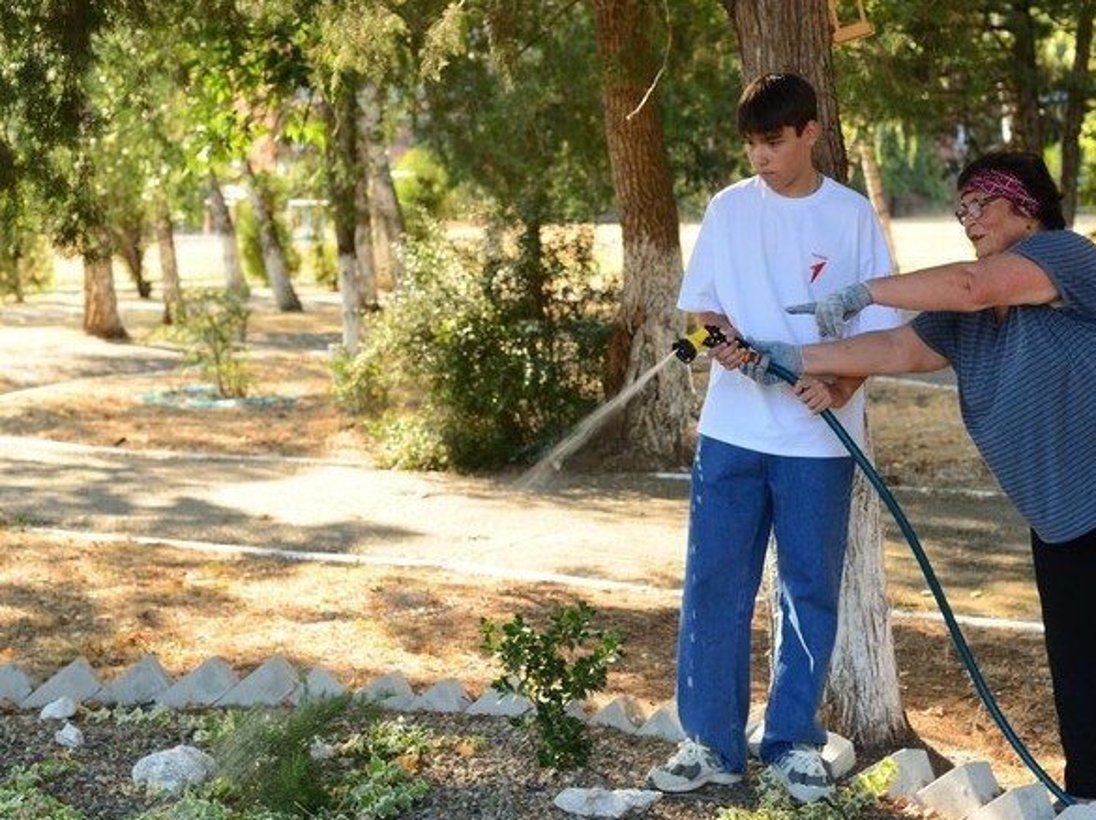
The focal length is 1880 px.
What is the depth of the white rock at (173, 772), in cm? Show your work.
Opposite edges: (132, 782), (214, 759)
Actual size ≈ 21.5 cm
Apparent size = √((214 − 132)² + (782 − 759)²) = 85 px
Depth = focal length × actual size / apparent size = 1880 × 21.5 / 85 = 475.5 cm
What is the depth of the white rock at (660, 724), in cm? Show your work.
Opposite edges: (637, 730), (683, 730)
Actual size ≈ 12.3 cm
Apparent size = 683 − 637 = 46 px
Depth = focal length × actual size / apparent size = 1880 × 12.3 / 46 = 502.7 cm
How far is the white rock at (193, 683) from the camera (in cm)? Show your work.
Opposite edges: (160, 706), (226, 662)
Actual size ≈ 23.9 cm
Apparent size = √((226 − 160)² + (706 − 662)²) = 79 px
Depth = focal length × actual size / apparent size = 1880 × 23.9 / 79 = 568.8 cm
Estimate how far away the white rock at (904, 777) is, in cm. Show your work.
Opposite edges: (901, 749), (914, 798)
Actual size ≈ 12.4 cm
Apparent size = √((914 − 901)² + (798 − 749)²) = 51 px
Depth = focal length × actual size / apparent size = 1880 × 12.4 / 51 = 457.1 cm
